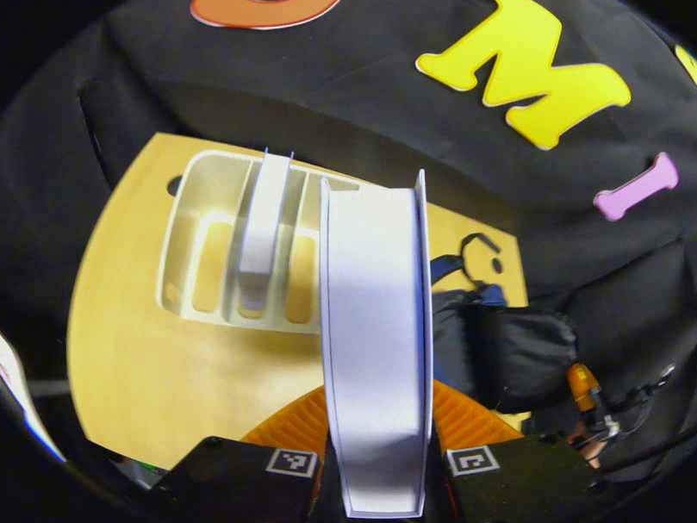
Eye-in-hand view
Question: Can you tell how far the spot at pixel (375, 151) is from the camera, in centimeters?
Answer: 50.6

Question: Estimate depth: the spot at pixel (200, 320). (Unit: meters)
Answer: 0.397

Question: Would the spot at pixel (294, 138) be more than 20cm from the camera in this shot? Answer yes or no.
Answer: yes

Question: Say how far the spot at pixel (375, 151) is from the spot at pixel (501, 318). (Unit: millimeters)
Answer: 451

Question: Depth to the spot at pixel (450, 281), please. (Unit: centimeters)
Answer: 61.1

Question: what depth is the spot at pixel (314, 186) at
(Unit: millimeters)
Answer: 382

